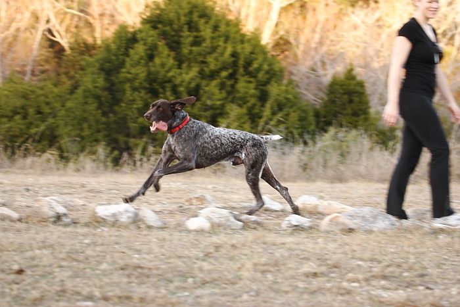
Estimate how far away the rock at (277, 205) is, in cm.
1550.8
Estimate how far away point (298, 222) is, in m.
12.883
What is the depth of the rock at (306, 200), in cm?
1558.6
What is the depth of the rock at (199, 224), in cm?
1238.3
